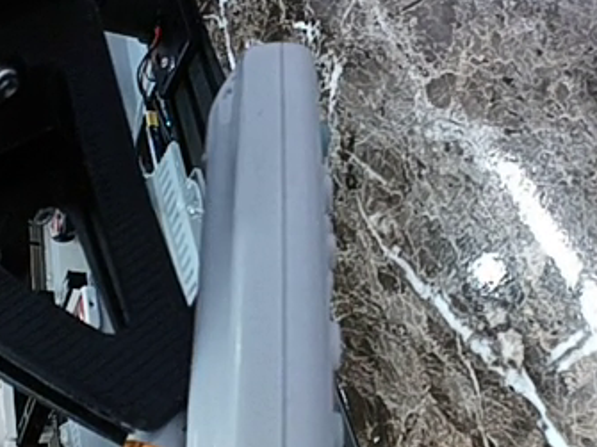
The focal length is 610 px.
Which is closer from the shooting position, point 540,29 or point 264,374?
point 264,374

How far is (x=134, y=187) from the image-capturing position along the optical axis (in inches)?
3.89

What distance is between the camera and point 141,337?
0.09 m

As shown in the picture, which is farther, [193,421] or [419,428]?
[419,428]

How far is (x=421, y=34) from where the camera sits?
263 mm

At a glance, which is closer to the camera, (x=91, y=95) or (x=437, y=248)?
(x=91, y=95)

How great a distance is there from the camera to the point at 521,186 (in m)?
0.21

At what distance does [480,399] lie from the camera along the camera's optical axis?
218mm

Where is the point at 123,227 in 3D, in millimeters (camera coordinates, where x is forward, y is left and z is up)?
(95, 28, -1)

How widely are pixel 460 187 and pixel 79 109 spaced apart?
0.17 meters

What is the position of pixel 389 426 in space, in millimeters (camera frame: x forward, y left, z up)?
(257, -40, -89)

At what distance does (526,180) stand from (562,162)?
0.054 ft

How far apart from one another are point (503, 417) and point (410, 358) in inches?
2.10

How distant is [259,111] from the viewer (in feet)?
0.32

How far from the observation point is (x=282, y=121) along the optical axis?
97 mm

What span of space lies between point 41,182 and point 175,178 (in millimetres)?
354

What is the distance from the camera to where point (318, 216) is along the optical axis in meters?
0.09

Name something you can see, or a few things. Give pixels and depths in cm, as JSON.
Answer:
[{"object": "remote control", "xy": [268, 227], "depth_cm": 8.7}]
